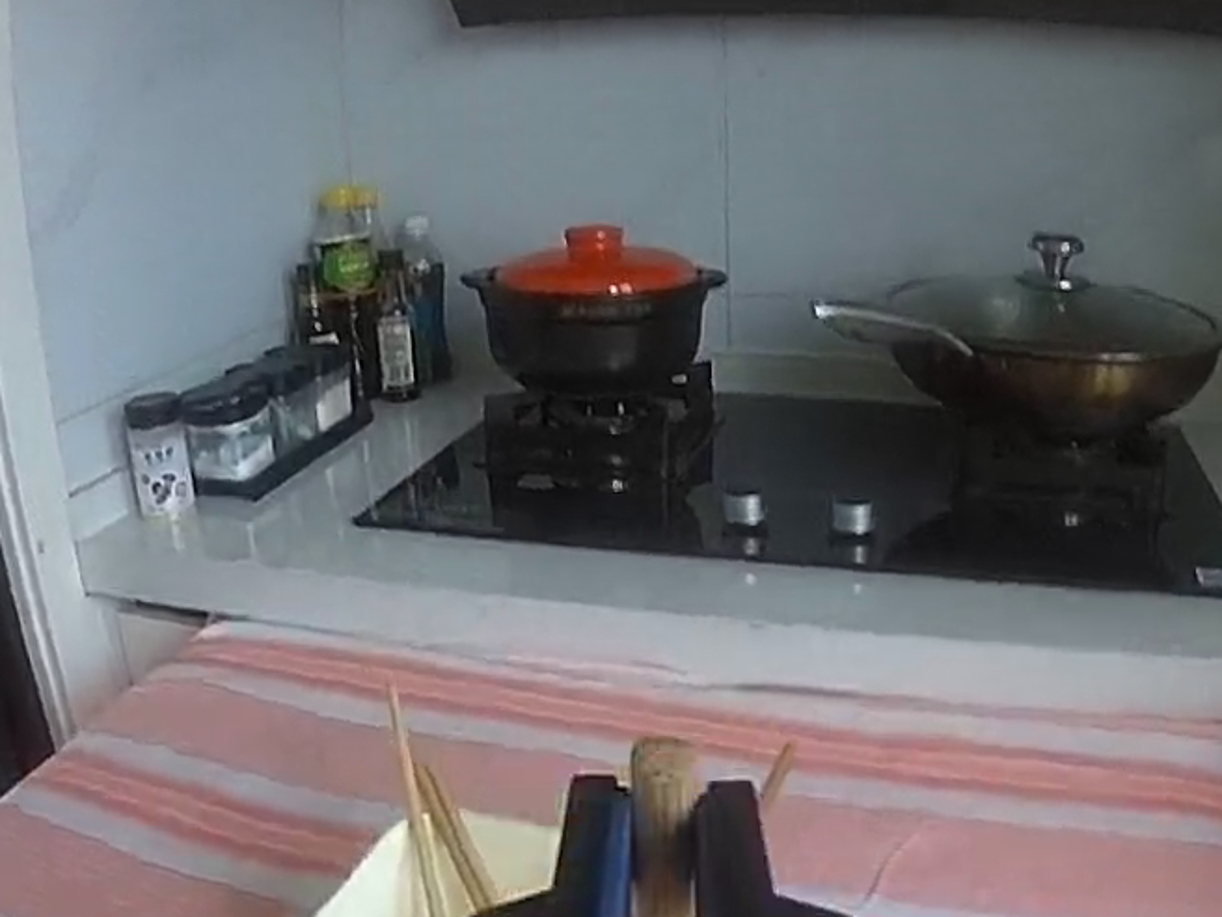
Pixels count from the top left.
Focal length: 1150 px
Toward the pink striped cloth at (114,893), the black pot at (598,317) must move in the image in this vertical direction: down.
Which way the wok moves to reach the pink striped cloth at (114,893), left or right in the image: left.
To place the wok at the black pot at (598,317), the robot would have to move it horizontally to the left in the image.
With the black pot at (598,317) as reference, camera depth of the pink striped cloth at (114,893): closer.
The vertical direction in the picture that takes the wok to the pink striped cloth at (114,893) is down.
